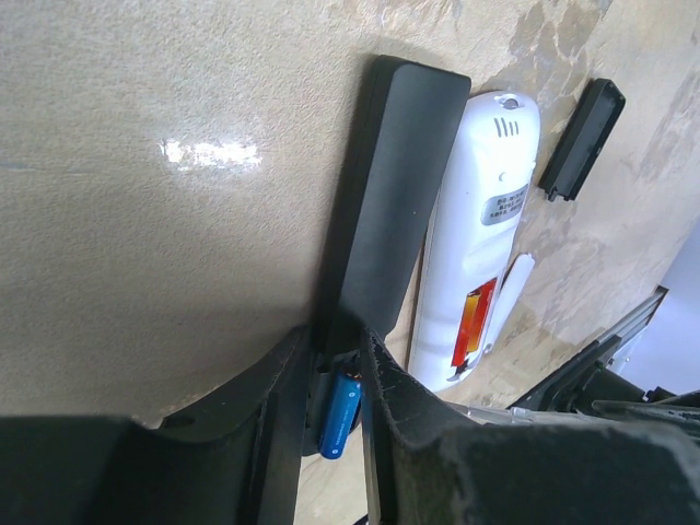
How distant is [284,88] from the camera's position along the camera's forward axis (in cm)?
10.2

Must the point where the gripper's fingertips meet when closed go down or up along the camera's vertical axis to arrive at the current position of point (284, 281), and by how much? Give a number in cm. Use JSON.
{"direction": "up", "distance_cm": 2.0}

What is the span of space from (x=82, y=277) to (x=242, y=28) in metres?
0.06

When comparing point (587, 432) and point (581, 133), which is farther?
point (581, 133)

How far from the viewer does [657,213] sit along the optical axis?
0.42m

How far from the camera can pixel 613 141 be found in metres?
0.25

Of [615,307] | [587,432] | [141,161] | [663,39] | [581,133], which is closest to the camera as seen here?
[587,432]

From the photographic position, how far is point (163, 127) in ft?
0.29

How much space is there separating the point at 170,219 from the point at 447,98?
3.24 inches

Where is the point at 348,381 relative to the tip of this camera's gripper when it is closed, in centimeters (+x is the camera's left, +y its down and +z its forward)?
(-0.5, 1.7, 0.6)

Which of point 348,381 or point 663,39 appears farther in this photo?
point 663,39

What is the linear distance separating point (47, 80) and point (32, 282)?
0.04 m

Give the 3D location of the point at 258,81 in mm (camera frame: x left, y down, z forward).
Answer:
(23, -42, 97)

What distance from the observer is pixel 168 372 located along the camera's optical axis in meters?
0.12

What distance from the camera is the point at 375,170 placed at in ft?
0.38

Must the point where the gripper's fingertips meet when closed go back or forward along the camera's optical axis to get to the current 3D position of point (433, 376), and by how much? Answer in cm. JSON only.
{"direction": "forward", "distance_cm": 5.1}

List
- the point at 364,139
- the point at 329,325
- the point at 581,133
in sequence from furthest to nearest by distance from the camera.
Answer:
1. the point at 581,133
2. the point at 329,325
3. the point at 364,139

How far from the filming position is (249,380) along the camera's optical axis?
3.77 inches

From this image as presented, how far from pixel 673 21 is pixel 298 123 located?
0.24 meters

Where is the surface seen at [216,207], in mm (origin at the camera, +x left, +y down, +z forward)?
(35, -15, 105)

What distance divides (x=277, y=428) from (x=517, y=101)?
0.423 ft

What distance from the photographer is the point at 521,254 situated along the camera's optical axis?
24.3 centimetres

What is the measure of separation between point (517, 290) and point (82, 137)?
235 millimetres

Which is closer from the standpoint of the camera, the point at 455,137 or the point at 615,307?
the point at 455,137

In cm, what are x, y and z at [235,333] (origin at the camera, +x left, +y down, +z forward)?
(3.7, 2.0, 13.0)

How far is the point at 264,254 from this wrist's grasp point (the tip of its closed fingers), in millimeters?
42

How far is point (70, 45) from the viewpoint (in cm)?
7.3
